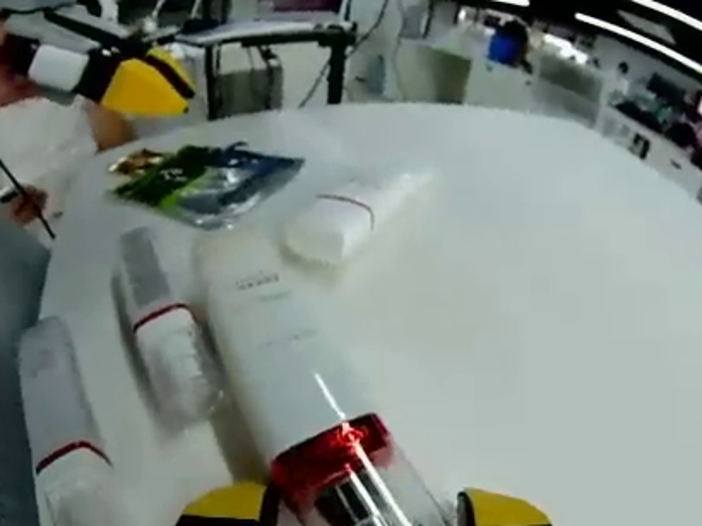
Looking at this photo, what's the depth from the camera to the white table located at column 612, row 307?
about 21.1 centimetres
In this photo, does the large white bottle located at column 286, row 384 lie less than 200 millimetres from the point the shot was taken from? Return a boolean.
true
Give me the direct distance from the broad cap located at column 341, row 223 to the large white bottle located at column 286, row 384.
about 11.3 centimetres
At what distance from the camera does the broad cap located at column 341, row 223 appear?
about 20.0 centimetres
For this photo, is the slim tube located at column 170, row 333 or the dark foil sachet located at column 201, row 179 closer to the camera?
the slim tube
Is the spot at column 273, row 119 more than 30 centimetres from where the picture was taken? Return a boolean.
true
